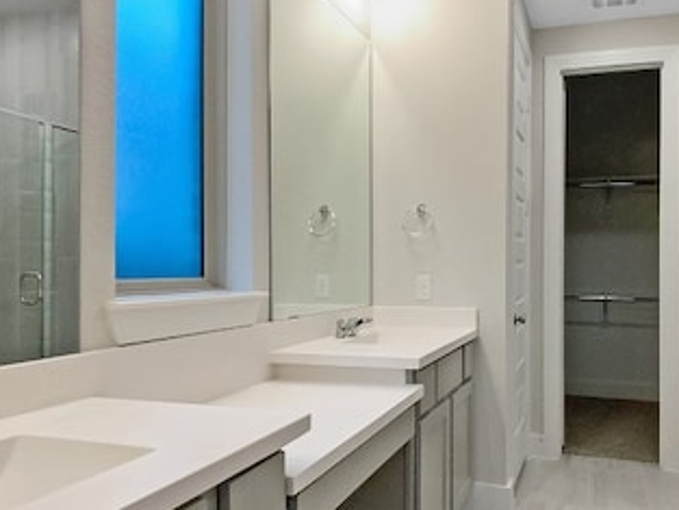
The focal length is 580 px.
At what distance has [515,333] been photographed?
2567 mm

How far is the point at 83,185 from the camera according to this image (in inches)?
53.3

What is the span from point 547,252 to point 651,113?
217cm

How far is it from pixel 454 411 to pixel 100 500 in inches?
63.1

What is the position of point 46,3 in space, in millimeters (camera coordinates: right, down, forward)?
(-550, -481, 1307)

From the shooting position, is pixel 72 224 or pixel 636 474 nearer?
pixel 72 224

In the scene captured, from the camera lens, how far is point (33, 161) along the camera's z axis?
1.27m

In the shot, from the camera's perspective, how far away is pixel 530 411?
9.95 feet

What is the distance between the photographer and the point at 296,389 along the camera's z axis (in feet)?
5.75

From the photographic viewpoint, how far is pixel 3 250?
1.22 m

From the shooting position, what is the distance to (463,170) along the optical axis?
250 centimetres

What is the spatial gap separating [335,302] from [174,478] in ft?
5.11

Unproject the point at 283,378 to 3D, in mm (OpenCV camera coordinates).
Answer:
(-164, 401, 1890)

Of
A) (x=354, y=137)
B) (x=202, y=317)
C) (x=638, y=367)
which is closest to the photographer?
(x=202, y=317)

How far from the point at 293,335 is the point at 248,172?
0.56 meters

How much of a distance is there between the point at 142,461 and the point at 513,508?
6.65 ft

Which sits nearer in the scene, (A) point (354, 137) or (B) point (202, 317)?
(B) point (202, 317)

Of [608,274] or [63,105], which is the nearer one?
[63,105]

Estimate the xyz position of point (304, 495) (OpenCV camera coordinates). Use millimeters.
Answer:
(-59, 461, 1103)

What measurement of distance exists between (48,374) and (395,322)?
5.16 ft

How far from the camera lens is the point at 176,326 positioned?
5.03 feet

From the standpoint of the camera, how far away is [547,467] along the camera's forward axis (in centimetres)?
291

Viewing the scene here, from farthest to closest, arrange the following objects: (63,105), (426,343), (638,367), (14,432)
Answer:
(638,367) → (426,343) → (63,105) → (14,432)
